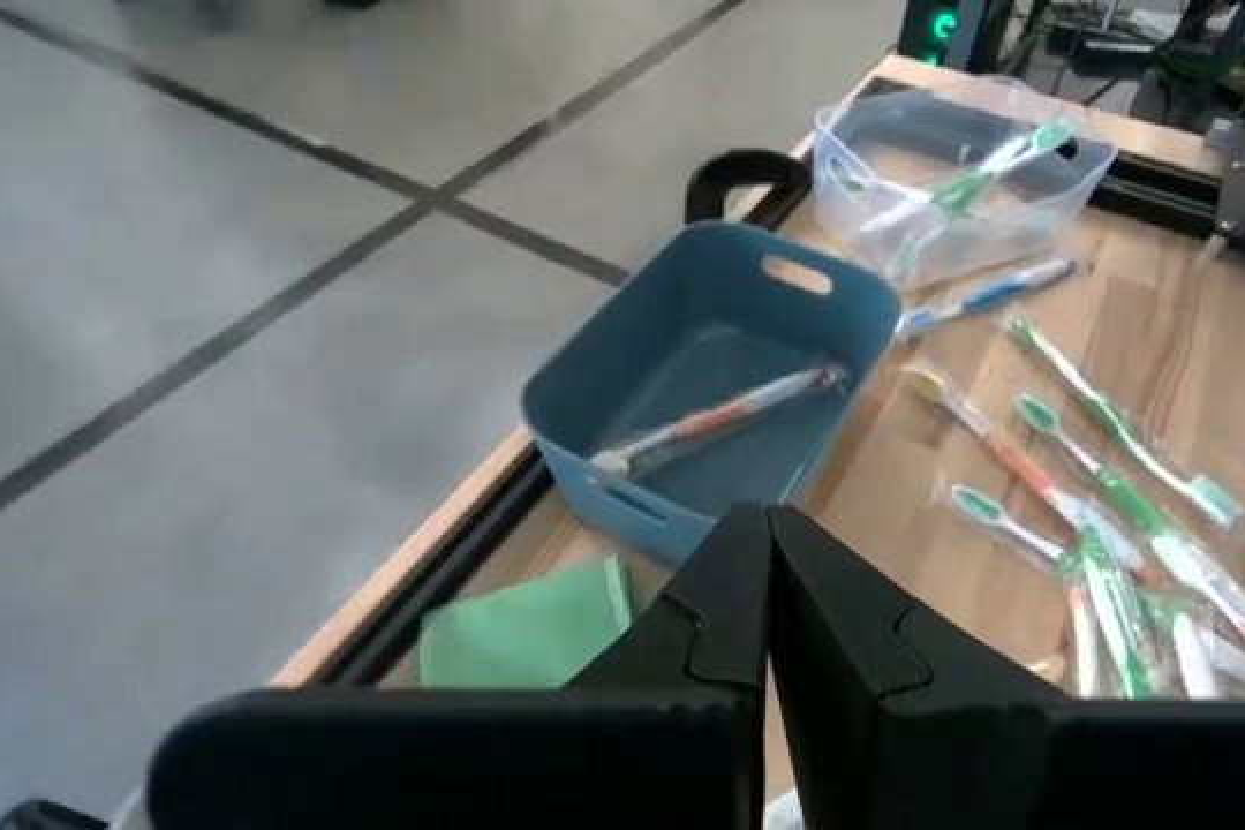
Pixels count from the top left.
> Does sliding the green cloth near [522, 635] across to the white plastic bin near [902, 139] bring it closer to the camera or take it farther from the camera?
Farther.
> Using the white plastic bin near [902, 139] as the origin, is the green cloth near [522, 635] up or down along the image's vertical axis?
Down.
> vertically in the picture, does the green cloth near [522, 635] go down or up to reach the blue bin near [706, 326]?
Up.
